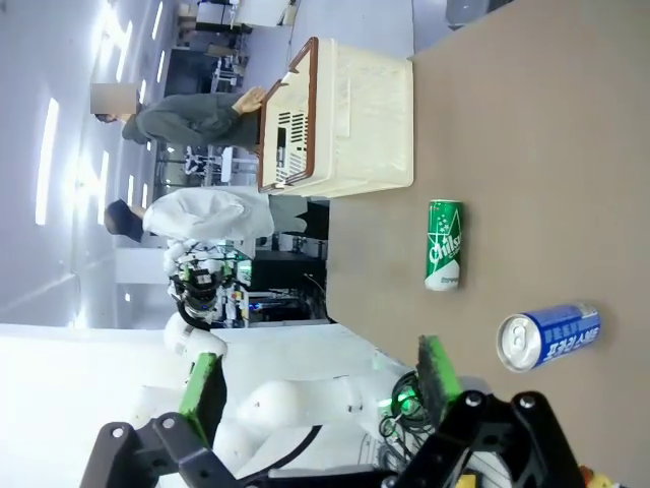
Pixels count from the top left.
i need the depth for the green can about 20.1 inches
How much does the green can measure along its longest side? about 5.1 inches
